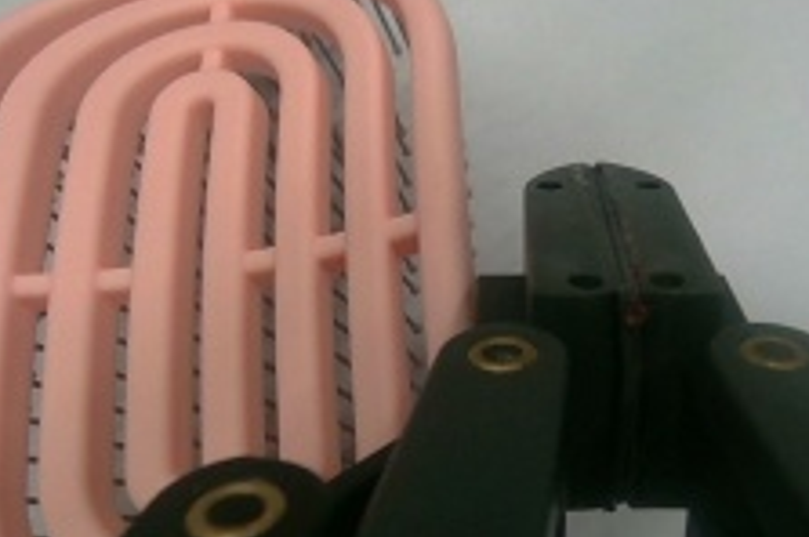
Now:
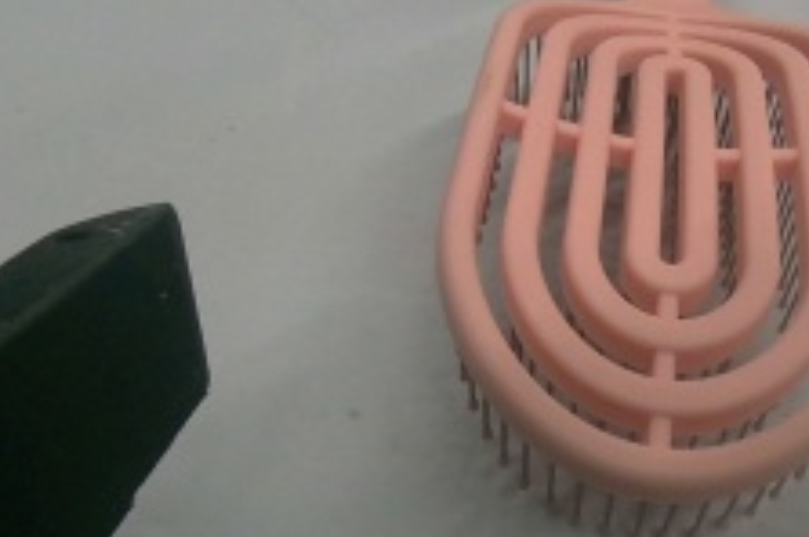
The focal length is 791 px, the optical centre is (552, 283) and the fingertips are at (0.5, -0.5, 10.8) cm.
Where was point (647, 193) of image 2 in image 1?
[143, 366]
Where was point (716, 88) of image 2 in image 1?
[263, 125]
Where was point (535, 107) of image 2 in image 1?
out of view
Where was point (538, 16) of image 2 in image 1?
out of view
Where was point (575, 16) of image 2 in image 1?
[65, 33]
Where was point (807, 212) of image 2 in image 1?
[356, 350]
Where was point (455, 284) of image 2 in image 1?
out of view
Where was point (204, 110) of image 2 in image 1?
out of view
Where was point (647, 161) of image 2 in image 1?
[143, 305]
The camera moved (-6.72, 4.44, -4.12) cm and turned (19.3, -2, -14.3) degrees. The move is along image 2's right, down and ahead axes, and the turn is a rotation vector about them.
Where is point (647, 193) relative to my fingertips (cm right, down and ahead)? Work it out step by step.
Same point in image 1: (143, 366)
Lens distortion: small
With the camera's turn undone = (143, 366) rotated by (-19.3, 2, 14.3) degrees = (106, 537)
Shift in x = 106 - 647 = -541 px
Pixels from centre = 106 - 552 = -446 px
Depth = (focal length · move right - pixels from centre · move ahead) / shift = (791 · (-6.72) - (-446) · (-4.12)) / (-541) = (-5315.52 - 1837.52) / (-541) = -7153.04 / (-541) = 13.2 cm
Right of the camera = (x - centre x) · depth / focal length = (647 - 552) · 13.2 / 791 = 1.6 cm
Down from the camera = (y - centre y) · depth / focal length = (193 - 283) · 13.2 / 791 = -1.5 cm
Offset = (right, down, depth) - fingertips = (1.6, -1.5, 13.2) - (0.5, -0.5, 10.8) = (1.1, -1.0, 2.4) cm
Would closing now pinch that exact spot? no
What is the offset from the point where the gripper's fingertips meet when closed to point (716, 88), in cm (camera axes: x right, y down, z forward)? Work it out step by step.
Same point in image 1: (263, 125)
Lens distortion: small
With the camera's turn undone = (263, 125) rotated by (-19.3, 2, 14.3) degrees = (314, 331)
Shift in x = 314 - 716 = -402 px
Pixels from centre = 314 - 552 = -238 px
Depth = (focal length · move right - pixels from centre · move ahead) / shift = (791 · (-6.72) - (-238) · (-4.12)) / (-402) = (-5315.52 - 980.56) / (-402) = -6296.08 / (-402) = 15.7 cm
Right of the camera = (x - centre x) · depth / focal length = (716 - 552) · 15.7 / 791 = 3.3 cm
Down from the camera = (y - centre y) · depth / focal length = (88 - 283) · 15.7 / 791 = -3.9 cm
Offset = (right, down, depth) - fingertips = (3.3, -3.9, 15.7) - (0.5, -0.5, 10.8) = (2.8, -3.4, 4.9) cm
Would closing now pinch that exact spot? no
